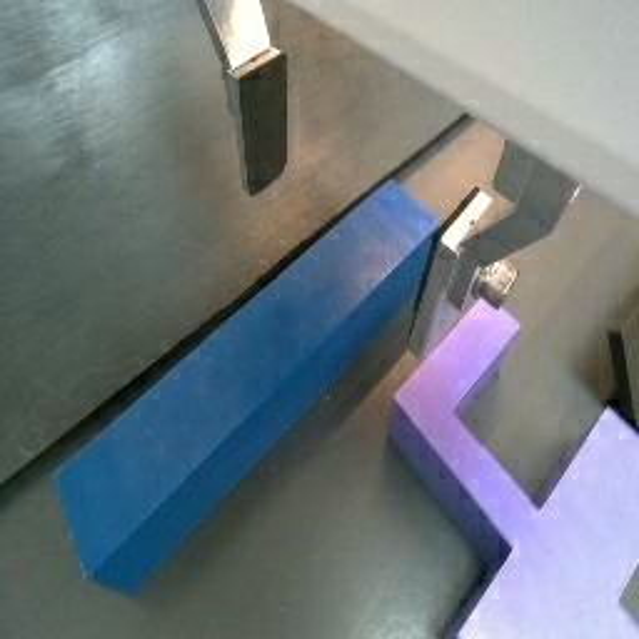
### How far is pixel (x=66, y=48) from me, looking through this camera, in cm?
19.0 centimeters.

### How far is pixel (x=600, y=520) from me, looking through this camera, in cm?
14.8 centimeters.

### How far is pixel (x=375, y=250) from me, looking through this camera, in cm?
20.2 centimeters.

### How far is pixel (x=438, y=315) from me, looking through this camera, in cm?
12.5 centimeters.

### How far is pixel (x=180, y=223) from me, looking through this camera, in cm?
21.4 centimeters.

